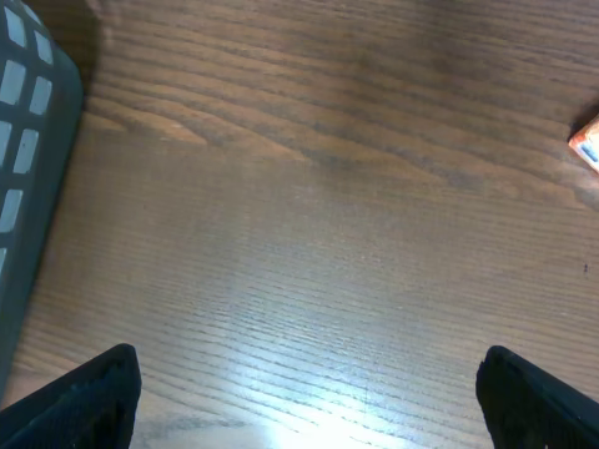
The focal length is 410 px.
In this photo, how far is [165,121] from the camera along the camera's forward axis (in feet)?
0.941

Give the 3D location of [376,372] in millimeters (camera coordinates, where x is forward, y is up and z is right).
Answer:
(268, -98, 51)

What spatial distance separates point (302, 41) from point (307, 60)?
0.013 metres

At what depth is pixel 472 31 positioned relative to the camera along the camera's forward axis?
10.24 inches

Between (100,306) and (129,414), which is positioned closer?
(129,414)

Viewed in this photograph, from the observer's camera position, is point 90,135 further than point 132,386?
Yes

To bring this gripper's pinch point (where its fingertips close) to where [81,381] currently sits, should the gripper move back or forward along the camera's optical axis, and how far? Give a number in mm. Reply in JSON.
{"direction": "back", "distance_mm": 18}

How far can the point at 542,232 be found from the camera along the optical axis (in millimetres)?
255

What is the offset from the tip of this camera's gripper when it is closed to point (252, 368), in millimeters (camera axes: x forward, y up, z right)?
(184, -65, -33)

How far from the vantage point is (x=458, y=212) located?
26.1cm

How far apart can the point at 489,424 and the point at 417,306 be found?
0.178 meters

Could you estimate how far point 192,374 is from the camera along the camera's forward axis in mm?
285

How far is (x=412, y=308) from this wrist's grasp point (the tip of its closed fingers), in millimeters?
186

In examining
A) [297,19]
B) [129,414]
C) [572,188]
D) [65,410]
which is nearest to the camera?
[65,410]

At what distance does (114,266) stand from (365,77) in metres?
0.219

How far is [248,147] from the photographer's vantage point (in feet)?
0.916

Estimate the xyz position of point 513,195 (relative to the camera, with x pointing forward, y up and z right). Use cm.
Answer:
(25.7, 1.9, 13.8)

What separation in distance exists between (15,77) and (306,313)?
216 mm

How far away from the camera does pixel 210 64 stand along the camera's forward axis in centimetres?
28.3

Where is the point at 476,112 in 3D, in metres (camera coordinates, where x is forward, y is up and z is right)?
(0.260, 0.072, 0.115)

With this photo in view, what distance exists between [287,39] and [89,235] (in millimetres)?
197

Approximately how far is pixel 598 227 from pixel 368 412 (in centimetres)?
19.0

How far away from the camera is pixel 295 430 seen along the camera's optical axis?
0.275 m

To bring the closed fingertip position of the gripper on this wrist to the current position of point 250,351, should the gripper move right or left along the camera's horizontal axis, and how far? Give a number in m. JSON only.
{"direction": "left", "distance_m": 0.035}

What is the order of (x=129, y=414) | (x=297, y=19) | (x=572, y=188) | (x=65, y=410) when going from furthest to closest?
(x=297, y=19) → (x=572, y=188) → (x=129, y=414) → (x=65, y=410)

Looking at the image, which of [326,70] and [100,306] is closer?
[326,70]

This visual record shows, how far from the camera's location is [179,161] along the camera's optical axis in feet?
0.937
